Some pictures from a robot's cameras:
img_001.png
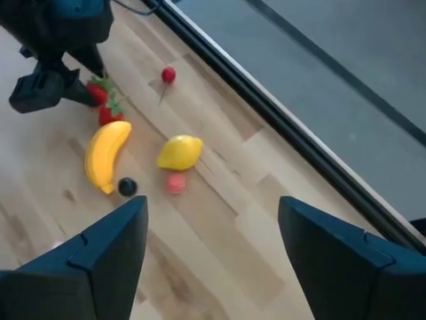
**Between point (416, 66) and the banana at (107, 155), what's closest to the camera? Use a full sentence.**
Comparing point (416, 66) and the banana at (107, 155), the smaller distance from the camera belongs to the banana at (107, 155).

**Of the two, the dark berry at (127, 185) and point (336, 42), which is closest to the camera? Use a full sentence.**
Of the two, the dark berry at (127, 185) and point (336, 42), the one nearest the camera is the dark berry at (127, 185).

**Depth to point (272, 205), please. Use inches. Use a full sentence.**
The range from the camera to point (272, 205) is 15.0 inches.

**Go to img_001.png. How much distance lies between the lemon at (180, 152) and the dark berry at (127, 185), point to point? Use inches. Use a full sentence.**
The actual distance between the lemon at (180, 152) and the dark berry at (127, 185) is close to 3.0 inches.

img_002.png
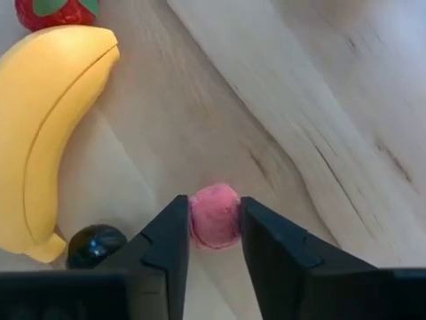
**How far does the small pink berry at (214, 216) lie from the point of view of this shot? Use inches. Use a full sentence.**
The small pink berry at (214, 216) sits 4.3 inches from the camera.

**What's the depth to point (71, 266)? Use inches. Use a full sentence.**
From the lens, point (71, 266) is about 4.2 inches away.

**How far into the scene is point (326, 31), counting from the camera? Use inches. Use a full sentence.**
From where the picture was taken, point (326, 31) is about 5.0 inches away.

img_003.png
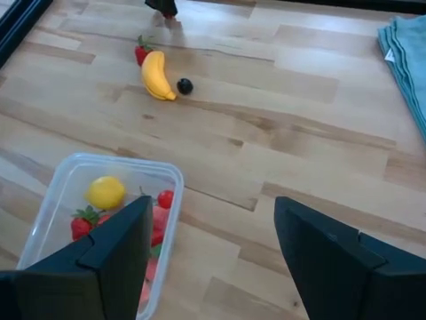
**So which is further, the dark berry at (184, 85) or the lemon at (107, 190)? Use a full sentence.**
From the camera's viewpoint, the farther of the dark berry at (184, 85) and the lemon at (107, 190) is the dark berry.

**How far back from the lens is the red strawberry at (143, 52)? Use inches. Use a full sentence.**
The estimated depth of the red strawberry at (143, 52) from the camera is 18.4 inches.

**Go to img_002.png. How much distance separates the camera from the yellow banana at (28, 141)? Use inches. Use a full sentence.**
In camera coordinates, the yellow banana at (28, 141) has a depth of 3.8 inches.

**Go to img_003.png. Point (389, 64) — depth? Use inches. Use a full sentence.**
The z-distance from the camera to point (389, 64) is 16.1 inches.

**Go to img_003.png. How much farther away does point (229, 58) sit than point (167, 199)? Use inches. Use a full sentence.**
The depth of point (229, 58) exceeds that of point (167, 199) by 4.2 inches.

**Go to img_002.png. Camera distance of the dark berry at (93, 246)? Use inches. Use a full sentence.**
The distance from the camera to the dark berry at (93, 246) is 4.2 inches.

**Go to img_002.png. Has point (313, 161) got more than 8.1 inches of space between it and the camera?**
No

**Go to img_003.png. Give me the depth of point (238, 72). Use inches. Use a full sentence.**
Measured from the camera, point (238, 72) is 17.7 inches away.

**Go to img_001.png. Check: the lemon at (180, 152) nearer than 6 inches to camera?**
No

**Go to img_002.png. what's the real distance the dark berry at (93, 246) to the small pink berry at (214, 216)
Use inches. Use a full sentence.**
The distance separating the dark berry at (93, 246) and the small pink berry at (214, 216) is roughly 1.8 inches.

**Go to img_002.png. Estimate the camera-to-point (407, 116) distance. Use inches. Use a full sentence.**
Point (407, 116) sits 5.0 inches from the camera.

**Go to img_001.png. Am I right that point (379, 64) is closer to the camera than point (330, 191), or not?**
No

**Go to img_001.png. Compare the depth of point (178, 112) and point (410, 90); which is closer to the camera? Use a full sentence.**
Comparing how far point (178, 112) and point (410, 90) are from the camera, the nearer is point (178, 112).

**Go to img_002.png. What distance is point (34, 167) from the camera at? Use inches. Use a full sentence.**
In camera coordinates, point (34, 167) has a depth of 3.9 inches.

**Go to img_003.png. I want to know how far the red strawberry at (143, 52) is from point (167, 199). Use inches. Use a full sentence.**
From the red strawberry at (143, 52) to point (167, 199) it is 10.1 inches.

